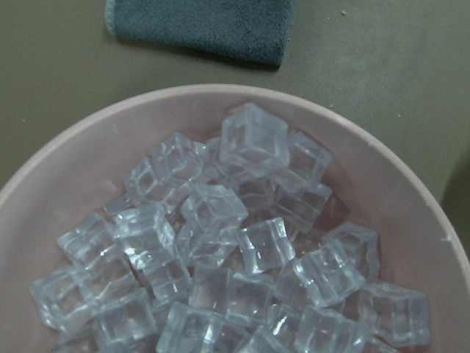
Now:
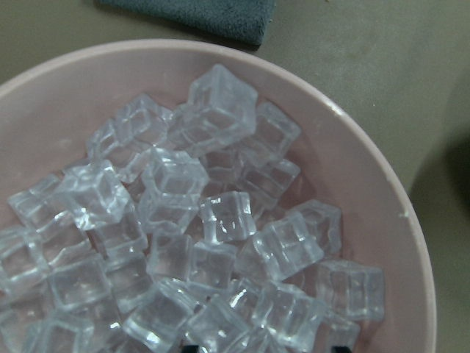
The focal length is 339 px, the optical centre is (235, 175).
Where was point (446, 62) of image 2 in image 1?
[469, 66]
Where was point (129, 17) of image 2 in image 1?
[151, 48]
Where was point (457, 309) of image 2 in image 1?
out of view
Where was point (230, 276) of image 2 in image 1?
[270, 304]
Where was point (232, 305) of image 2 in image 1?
[275, 333]
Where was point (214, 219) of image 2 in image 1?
[252, 247]
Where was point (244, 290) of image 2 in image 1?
[285, 317]
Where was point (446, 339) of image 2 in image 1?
out of view
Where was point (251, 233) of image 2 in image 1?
[289, 258]
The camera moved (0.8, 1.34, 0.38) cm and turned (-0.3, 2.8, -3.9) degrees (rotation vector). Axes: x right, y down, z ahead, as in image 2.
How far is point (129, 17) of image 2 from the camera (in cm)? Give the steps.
Match in image 1: (151, 48)
Lens distortion: small
Without the rotation = (151, 48) rotated by (0.3, -2.8, 3.9) degrees = (142, 38)
Disparity in y = 38 - 17 = 21 px
Pixels from centre = 38 - 175 = -137 px
Depth = (focal length · move down - pixels from centre · move ahead) / disparity = (339 · 1.34 - (-137) · 0.38) / 21 = (454.26 - (-52.06)) / 21 = 506.32 / 21 = 24.1 cm
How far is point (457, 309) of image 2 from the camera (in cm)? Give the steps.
Match in image 1: out of view, so can't triangulate
Depth ≈ 23.0 cm
